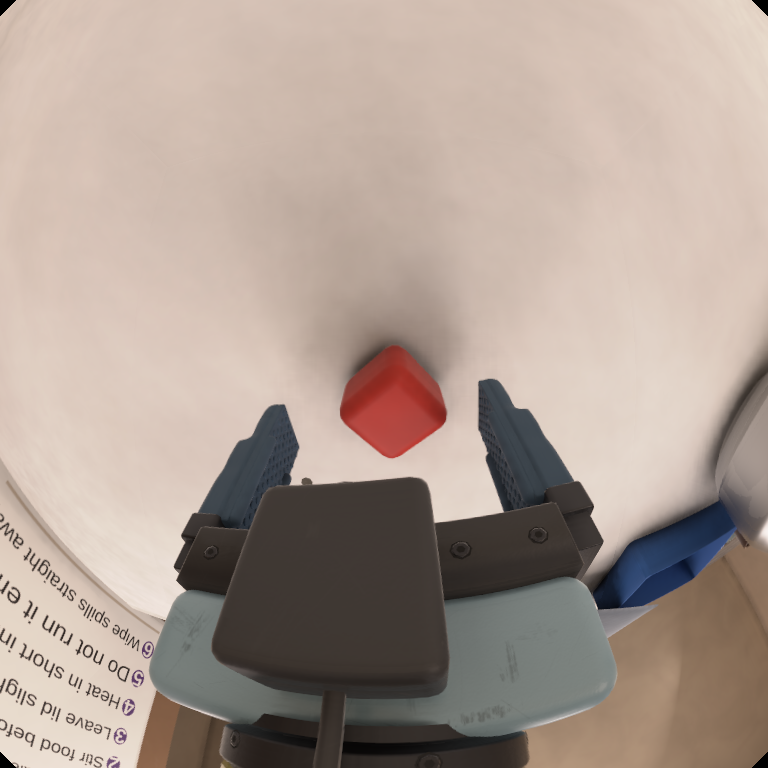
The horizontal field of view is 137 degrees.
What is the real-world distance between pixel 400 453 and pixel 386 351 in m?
0.05

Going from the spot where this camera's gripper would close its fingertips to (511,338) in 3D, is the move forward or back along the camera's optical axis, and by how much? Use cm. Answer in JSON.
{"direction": "forward", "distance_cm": 1.9}

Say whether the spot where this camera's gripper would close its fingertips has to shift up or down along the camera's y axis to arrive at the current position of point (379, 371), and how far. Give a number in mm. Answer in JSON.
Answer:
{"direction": "up", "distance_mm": 22}

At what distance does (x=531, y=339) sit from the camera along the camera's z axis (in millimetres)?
176

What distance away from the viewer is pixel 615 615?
0.28 m

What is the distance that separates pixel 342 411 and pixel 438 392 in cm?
5.2

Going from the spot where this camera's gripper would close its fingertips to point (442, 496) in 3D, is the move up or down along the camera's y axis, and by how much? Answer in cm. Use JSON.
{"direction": "down", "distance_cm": 7.2}

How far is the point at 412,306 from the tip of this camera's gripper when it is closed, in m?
0.06

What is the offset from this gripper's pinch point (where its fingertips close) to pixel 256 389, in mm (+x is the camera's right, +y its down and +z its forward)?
(-81, -13, 37)

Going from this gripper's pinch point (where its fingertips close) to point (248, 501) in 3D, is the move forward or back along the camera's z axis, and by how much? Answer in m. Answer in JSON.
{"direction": "back", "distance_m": 0.058}

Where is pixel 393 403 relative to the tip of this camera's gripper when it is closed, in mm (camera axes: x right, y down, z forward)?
(5, -7, -7)

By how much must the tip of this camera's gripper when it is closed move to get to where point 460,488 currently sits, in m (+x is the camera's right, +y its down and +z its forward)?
(0.059, 0.064, 0.075)

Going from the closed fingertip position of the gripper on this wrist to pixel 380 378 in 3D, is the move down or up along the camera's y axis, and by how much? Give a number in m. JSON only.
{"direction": "up", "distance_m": 0.019}

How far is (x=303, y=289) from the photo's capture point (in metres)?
0.17

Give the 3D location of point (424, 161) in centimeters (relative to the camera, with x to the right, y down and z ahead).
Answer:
(2.0, -11.1, 13.2)

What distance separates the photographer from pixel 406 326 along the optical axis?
6.86 inches

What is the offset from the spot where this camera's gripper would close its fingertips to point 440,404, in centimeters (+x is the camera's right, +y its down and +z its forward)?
(2.9, -0.6, 0.1)

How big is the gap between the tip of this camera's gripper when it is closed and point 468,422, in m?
0.07

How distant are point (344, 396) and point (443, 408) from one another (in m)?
0.05

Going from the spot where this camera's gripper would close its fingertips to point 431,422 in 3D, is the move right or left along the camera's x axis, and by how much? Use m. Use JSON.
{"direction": "right", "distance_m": 0.024}
